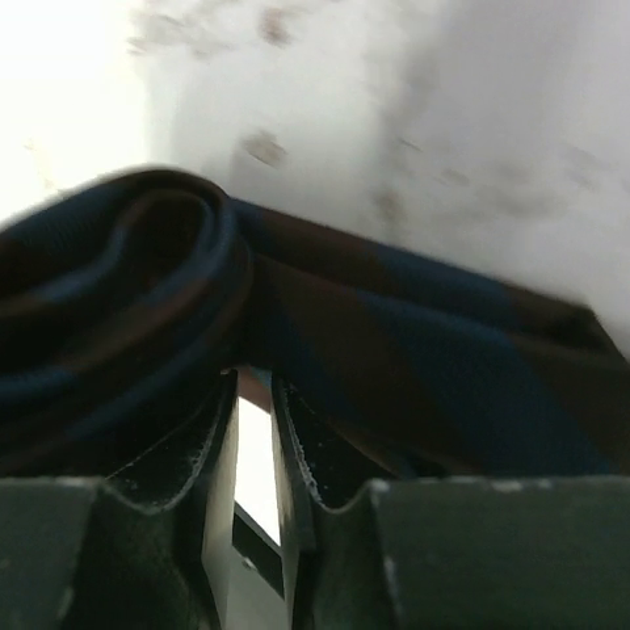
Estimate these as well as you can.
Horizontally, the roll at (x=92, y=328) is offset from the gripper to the left.
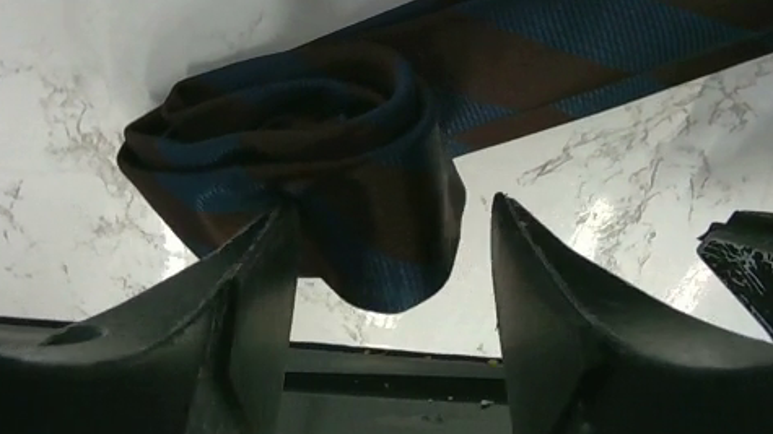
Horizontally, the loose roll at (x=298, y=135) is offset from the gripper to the left.
